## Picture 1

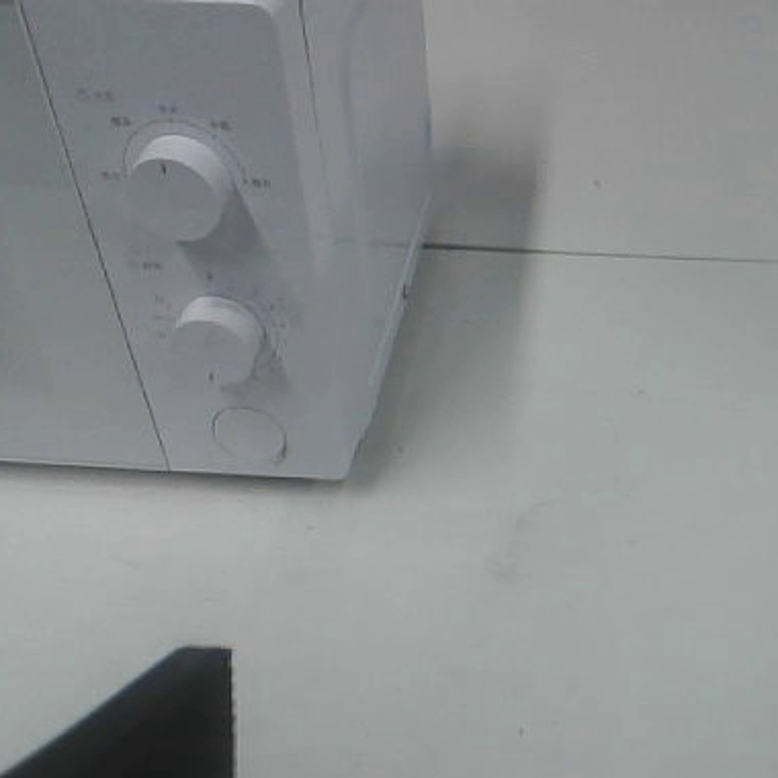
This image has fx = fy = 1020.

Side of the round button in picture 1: left.
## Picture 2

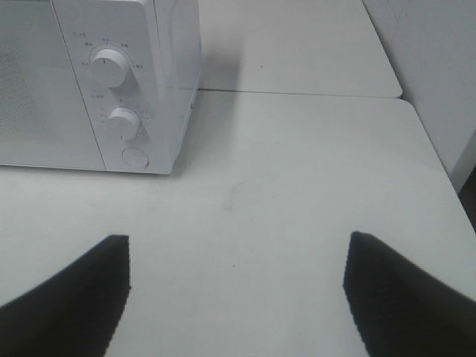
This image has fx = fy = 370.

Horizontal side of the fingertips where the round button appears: left
